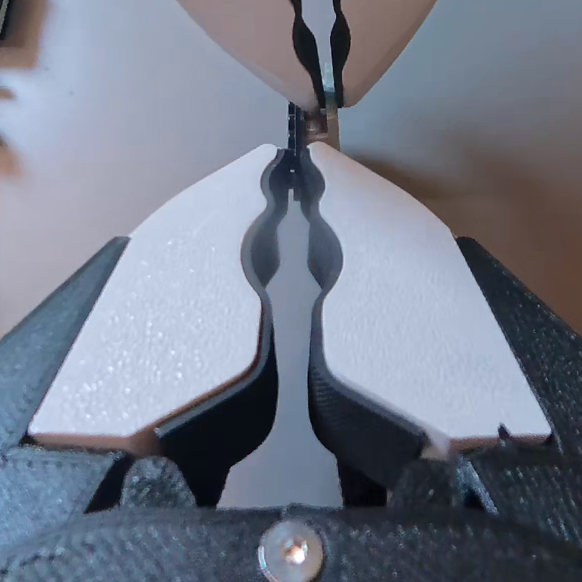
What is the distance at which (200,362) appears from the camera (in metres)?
0.076

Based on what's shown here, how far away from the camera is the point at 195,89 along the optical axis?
0.617ft

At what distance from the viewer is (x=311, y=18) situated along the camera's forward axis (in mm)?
194

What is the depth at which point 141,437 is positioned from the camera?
0.225 ft

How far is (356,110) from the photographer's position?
189 millimetres

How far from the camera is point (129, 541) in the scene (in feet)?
0.184

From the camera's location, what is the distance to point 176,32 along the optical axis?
0.628 ft

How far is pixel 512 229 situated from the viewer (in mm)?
184

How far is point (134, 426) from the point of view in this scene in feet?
0.227
